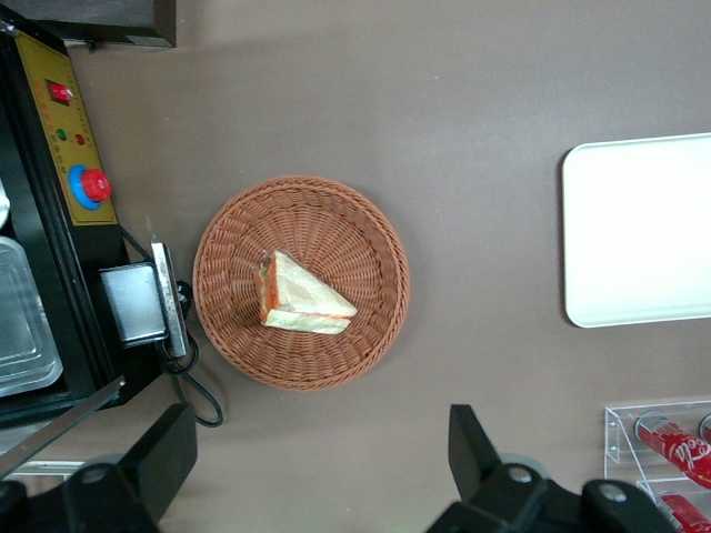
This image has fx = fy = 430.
L/R of the triangular white-bread sandwich at pixel (297,300) w.r.t. gripper ... left
gripper advance to level with the triangular white-bread sandwich at pixel (297,300) ... 36.2 cm
